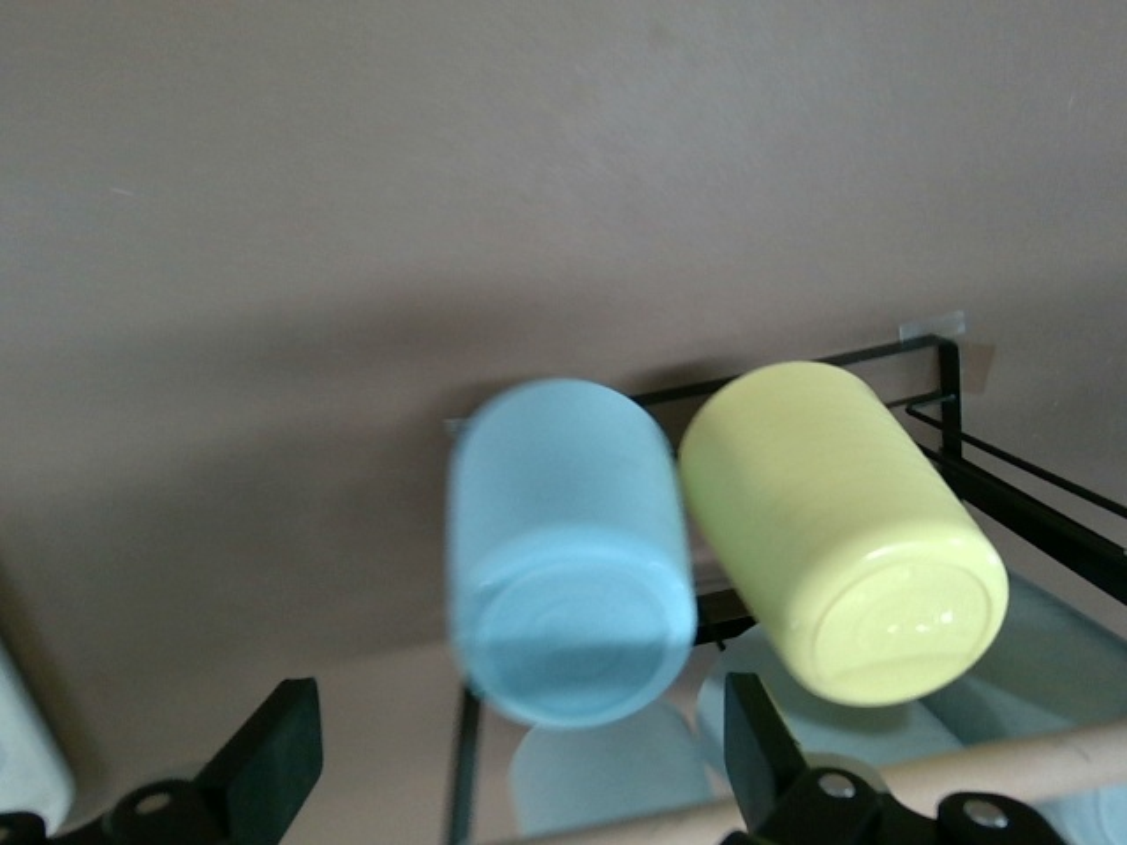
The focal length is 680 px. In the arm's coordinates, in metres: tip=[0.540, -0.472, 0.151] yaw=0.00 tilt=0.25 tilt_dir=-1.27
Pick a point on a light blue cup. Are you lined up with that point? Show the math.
Light blue cup: at (564, 562)
Where the gripper would land: (525, 650)
Offset right in the picture ≈ 0.010 m
Offset up in the picture ≈ 0.025 m
Picture right, in the arm's axes = (cos(yaw), sin(yaw)) = (cos(0.00), sin(0.00)) = (1.000, 0.000)
Picture up, in the arm's axes = (-sin(yaw), cos(yaw)) = (0.000, 1.000)
Move = offset right · picture right + offset up · picture up = 0.010 · (1.000, 0.000) + 0.025 · (0.000, 1.000) = (0.010, 0.025) m
Goal = tip + move = (0.540, -0.472) + (0.010, 0.025) = (0.550, -0.447) m
Length of the move = √(0.010² + 0.025²) = 0.027 m
Lined up (within 0.02 m)? 0.027 ≥ 0.02, so no
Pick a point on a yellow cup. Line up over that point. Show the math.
Yellow cup: at (839, 529)
Where the gripper would land: (525, 650)
Offset right in the picture ≈ 0.076 m
Offset up in the picture ≈ 0.036 m
Picture right, in the arm's axes = (cos(yaw), sin(yaw)) = (cos(0.00), sin(0.00)) = (1.000, 0.000)
Picture up, in the arm's axes = (-sin(yaw), cos(yaw)) = (0.000, 1.000)
Move = offset right · picture right + offset up · picture up = 0.076 · (1.000, 0.000) + 0.036 · (0.000, 1.000) = (0.076, 0.036) m
Goal = tip + move = (0.540, -0.472) + (0.076, 0.036) = (0.616, -0.436) m
Length of the move = √(0.076² + 0.036²) = 0.084 m
Already lined up (within 0.02 m)? 0.084 ≥ 0.02, so no
